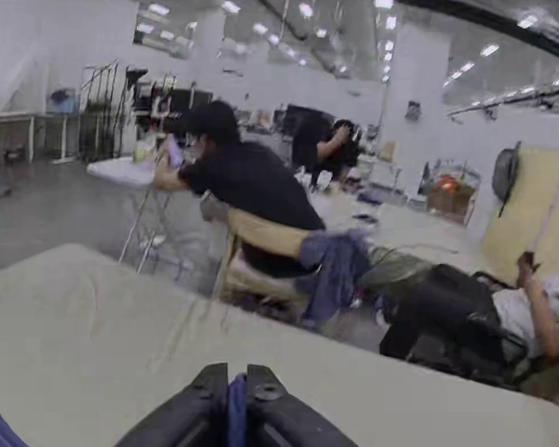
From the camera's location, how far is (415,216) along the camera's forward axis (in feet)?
8.730

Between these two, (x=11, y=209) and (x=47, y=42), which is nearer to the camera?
(x=11, y=209)

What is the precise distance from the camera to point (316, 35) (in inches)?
237.80

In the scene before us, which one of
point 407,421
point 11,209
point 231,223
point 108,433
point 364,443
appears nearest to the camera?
point 108,433

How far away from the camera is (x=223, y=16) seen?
637.3cm

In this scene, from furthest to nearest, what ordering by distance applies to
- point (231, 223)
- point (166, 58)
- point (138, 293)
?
1. point (166, 58)
2. point (231, 223)
3. point (138, 293)

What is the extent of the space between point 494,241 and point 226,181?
2.473 meters

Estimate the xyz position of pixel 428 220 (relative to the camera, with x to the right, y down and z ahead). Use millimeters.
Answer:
(1296, -26, 2651)

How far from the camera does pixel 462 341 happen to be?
1.173m

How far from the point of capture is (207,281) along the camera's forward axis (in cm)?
204.6

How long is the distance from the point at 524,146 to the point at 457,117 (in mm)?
3737

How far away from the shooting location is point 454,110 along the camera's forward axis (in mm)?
5545

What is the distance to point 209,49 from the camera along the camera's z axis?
670.3 cm

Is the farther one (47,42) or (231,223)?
(47,42)

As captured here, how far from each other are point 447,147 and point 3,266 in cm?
676.8

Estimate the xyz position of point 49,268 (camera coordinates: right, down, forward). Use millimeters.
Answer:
(-809, 159, 954)

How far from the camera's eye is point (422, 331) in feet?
4.218

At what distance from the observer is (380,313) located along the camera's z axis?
199.4 cm

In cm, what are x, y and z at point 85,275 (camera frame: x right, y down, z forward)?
(-66.7, 18.0, 98.2)

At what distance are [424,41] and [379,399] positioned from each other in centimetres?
649.3

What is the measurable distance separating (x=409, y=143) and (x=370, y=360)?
18.982ft

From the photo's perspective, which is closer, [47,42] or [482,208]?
[482,208]

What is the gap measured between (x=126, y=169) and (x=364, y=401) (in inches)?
58.42
